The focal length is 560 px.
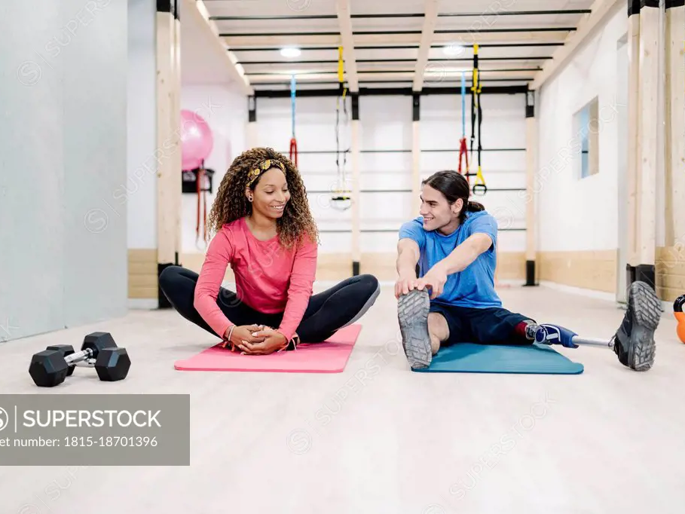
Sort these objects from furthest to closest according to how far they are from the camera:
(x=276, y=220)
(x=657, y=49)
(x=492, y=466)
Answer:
(x=657, y=49)
(x=276, y=220)
(x=492, y=466)

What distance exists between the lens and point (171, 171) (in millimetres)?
4320

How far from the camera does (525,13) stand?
4941 mm

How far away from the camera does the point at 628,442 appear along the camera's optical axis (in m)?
1.16

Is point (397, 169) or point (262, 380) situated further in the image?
point (397, 169)

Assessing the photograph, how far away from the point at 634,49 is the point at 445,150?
332 cm

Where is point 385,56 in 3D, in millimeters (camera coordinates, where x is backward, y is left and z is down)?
(-5917, -457, -2132)

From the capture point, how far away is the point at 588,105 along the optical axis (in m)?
5.29

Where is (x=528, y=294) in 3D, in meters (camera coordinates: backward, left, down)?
(-5.49, -1.85, 0.37)

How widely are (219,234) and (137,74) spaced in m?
2.76

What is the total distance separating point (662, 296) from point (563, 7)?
2.67 m

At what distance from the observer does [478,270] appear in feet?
7.16

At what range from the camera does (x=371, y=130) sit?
23.3 ft

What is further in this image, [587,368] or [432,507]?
[587,368]

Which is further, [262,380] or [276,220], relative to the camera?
[276,220]

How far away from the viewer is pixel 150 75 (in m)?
4.32

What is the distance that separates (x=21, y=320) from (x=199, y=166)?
418 cm

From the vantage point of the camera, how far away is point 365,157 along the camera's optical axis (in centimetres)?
712

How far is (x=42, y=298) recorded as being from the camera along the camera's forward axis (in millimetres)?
2798

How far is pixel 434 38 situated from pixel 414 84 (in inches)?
51.9

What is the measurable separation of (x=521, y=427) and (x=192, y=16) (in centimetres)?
462

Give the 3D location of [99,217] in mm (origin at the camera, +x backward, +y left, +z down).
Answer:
(-3304, 1421, -232)

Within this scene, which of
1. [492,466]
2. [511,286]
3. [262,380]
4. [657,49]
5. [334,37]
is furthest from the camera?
[511,286]
